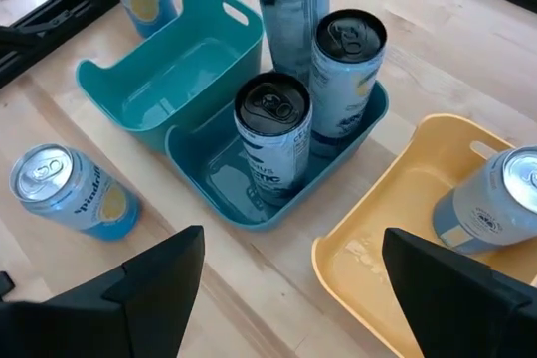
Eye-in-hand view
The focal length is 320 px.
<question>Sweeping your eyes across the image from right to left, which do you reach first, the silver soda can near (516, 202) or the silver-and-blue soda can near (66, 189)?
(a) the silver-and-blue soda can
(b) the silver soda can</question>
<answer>b</answer>
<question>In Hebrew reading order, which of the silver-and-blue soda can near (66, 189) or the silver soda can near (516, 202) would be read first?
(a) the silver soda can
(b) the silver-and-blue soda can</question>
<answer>a</answer>
